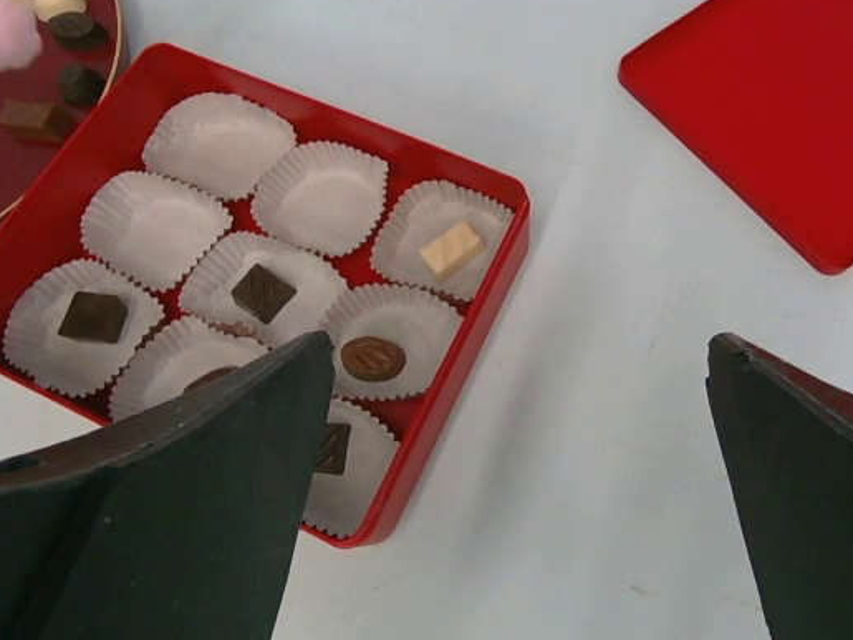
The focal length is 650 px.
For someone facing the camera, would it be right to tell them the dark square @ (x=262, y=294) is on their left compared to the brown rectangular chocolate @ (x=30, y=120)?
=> Yes.
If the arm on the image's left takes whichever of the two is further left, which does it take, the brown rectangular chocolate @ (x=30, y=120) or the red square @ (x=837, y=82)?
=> The brown rectangular chocolate.
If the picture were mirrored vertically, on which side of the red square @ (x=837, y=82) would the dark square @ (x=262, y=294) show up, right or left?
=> Left.
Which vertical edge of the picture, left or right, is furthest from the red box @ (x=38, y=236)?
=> Right.
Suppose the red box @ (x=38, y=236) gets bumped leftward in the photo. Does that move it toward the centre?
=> No.
